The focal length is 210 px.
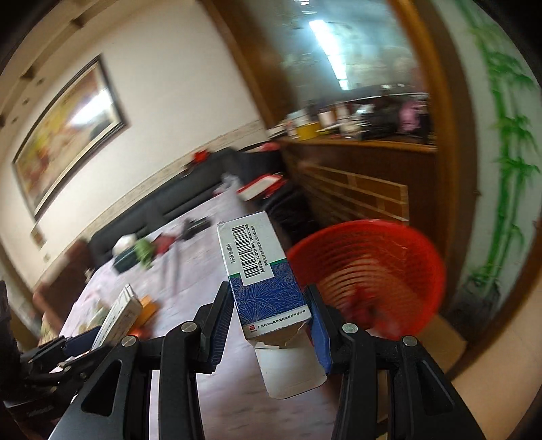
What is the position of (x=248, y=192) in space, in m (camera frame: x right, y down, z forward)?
(-0.119, -0.268, 1.314)

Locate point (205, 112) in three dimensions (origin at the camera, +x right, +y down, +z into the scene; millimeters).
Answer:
(-557, -1090, 1574)

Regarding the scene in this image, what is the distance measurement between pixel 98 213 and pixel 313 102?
2.218 metres

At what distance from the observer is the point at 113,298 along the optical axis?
1.652 ft

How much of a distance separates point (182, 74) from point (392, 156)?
1.899 meters

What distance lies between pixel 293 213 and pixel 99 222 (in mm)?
2032

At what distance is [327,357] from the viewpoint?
62mm

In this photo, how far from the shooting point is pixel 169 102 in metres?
1.446

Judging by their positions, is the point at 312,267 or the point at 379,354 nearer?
the point at 379,354

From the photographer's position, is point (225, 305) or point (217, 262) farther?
point (217, 262)

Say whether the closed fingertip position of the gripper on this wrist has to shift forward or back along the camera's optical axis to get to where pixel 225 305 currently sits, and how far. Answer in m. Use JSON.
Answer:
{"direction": "back", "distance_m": 0.035}

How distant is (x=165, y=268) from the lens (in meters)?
0.508

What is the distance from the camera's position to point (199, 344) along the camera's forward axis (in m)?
0.069

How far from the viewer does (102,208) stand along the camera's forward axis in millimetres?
1666

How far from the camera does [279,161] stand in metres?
1.417

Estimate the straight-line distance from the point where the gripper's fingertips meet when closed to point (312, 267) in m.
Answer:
0.191

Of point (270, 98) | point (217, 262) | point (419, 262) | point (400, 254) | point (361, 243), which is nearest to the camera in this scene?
point (419, 262)

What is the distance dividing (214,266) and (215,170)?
4.436 ft

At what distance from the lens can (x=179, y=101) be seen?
4.825 ft

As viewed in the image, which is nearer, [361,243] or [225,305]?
[225,305]

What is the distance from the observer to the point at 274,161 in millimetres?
1401

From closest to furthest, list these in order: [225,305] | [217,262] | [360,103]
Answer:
1. [225,305]
2. [217,262]
3. [360,103]

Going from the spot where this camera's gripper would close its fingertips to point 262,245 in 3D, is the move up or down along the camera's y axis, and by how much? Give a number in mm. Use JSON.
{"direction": "up", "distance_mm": 30}

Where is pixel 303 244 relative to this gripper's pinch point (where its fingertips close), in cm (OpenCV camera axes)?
(5.1, -2.1, 17.2)

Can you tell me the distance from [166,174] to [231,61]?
1240 mm

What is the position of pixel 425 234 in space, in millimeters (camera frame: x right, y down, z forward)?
(410, 1, 424)

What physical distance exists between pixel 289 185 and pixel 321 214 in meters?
0.332
